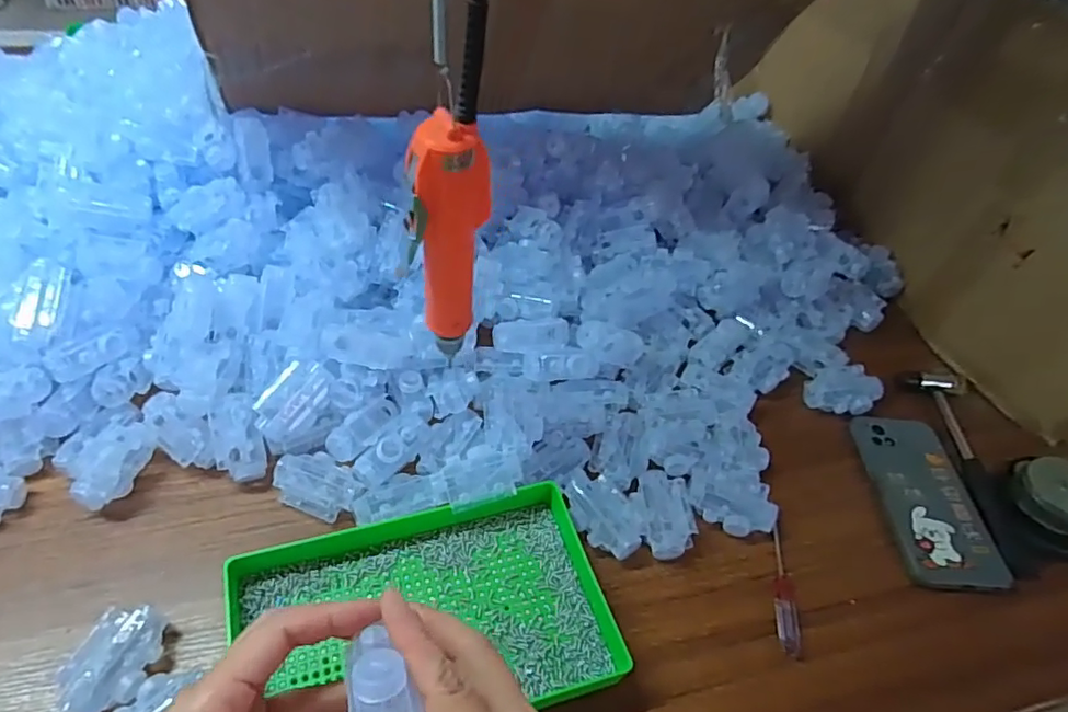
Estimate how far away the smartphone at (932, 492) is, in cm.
52.4
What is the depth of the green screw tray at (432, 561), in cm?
42.5
